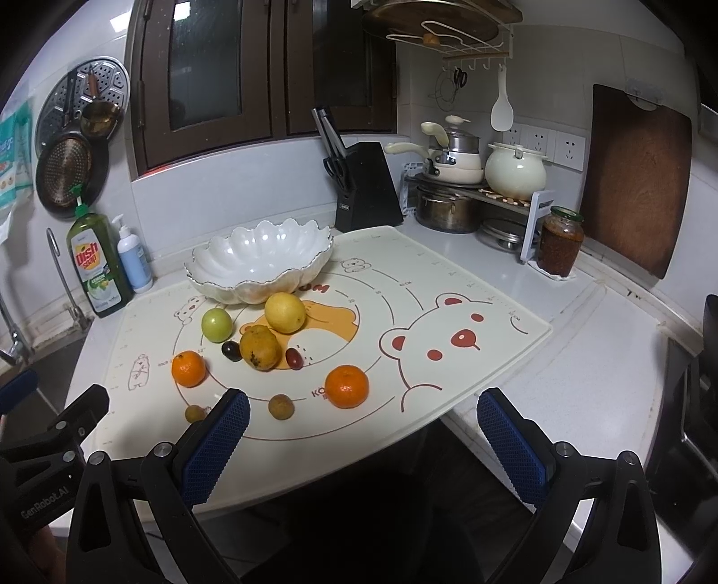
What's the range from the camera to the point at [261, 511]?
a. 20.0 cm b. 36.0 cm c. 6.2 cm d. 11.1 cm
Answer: a
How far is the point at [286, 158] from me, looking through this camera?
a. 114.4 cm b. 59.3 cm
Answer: b
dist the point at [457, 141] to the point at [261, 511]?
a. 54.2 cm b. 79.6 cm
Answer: b
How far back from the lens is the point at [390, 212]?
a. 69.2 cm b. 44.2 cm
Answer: a
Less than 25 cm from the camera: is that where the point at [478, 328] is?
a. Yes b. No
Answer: b
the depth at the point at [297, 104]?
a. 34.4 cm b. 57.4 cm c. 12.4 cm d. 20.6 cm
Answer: b
